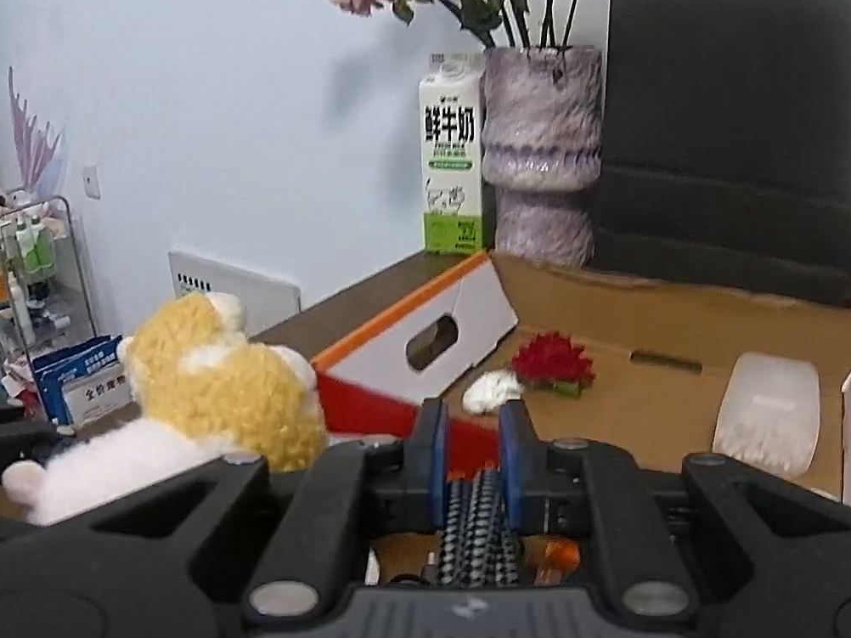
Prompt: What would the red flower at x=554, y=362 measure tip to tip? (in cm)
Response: 5.9 cm

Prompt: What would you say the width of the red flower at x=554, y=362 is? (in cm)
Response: 4.0 cm

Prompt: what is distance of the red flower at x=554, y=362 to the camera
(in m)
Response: 0.455 m

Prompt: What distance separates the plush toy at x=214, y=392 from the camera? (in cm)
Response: 19.1 cm

